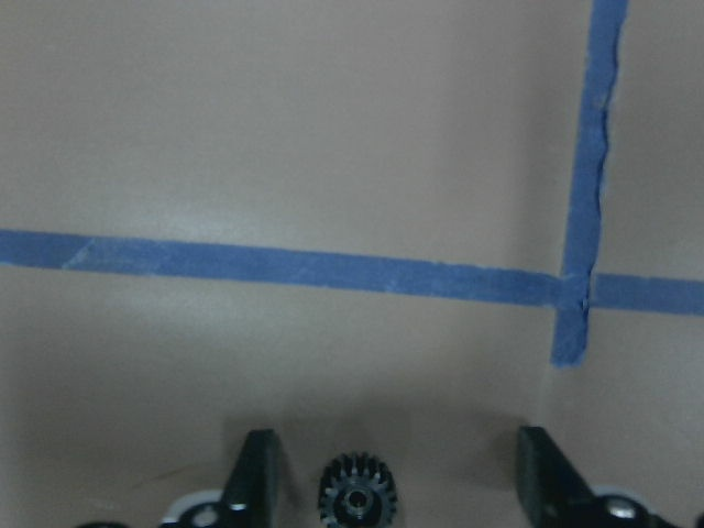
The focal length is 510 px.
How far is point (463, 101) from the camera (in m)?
0.140
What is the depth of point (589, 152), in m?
0.141
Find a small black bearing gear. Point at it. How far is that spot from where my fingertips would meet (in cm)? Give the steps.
Where the fingertips would meet: pixel (394, 449), depth ≈ 16.0 cm
Small black bearing gear: pixel (358, 490), depth ≈ 14.4 cm
Ahead = object depth − fingertip depth = 14.4 − 16.0 = -1.6 cm
Right of the fingertips ≈ -1.2 cm
Down from the fingertips ≈ 0.6 cm
Total distance = √(ahead² + right² + down²) = √((-1.6)² + (-1.2)² + 0.6²) = 2.1 cm
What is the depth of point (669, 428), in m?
0.148
